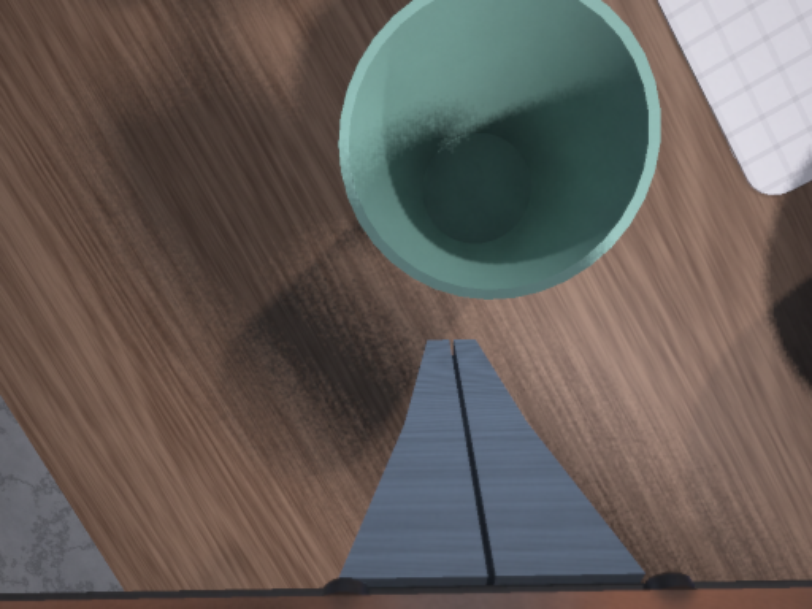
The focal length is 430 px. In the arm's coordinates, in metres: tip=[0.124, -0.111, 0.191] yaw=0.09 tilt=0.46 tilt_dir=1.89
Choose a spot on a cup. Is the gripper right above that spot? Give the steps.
Cup: pixel (500, 141)
Going straight down, the gripper lands at: (453, 293)
Error right in the picture ≈ 0.025 m
Error up in the picture ≈ 0.079 m
Picture right, in the arm's axes = (cos(yaw), sin(yaw)) = (cos(0.09), sin(0.09)) = (0.996, 0.090)
Picture up, in the arm's axes = (-sin(yaw), cos(yaw)) = (-0.090, 0.996)
Move = error right × picture right + error up × picture up = 0.025 × (0.996, 0.090) + 0.079 × (-0.090, 0.996) = (0.018, 0.081) m
Goal = tip + move = (0.124, -0.111) + (0.018, 0.081) = (0.142, -0.030) m
Distance to move = √(0.018² + 0.081²) = 0.083 m
Lined up (within 0.02 m)? 0.083 ≥ 0.02, so no
